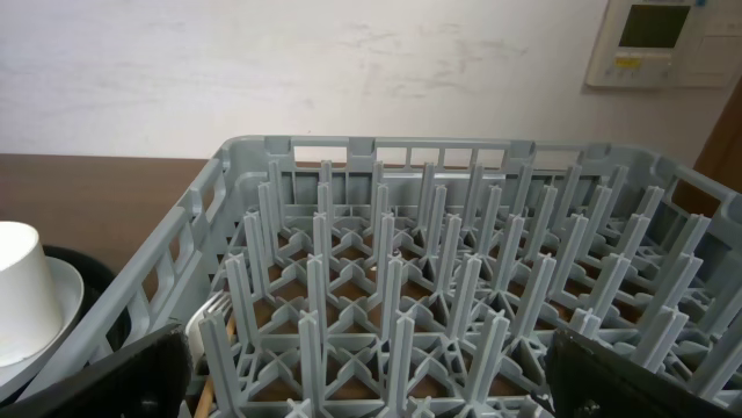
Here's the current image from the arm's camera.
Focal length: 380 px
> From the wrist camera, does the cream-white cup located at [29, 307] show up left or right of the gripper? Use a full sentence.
Compared with the jaws, the cream-white cup located at [29, 307] is off to the left.
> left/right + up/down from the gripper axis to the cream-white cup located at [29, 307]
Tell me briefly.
Shift 221 millimetres to the left and 89 millimetres down.
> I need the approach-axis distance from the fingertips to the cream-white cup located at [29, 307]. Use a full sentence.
The fingertips would draw even with the cream-white cup located at [29, 307] after a forward move of 121 millimetres.
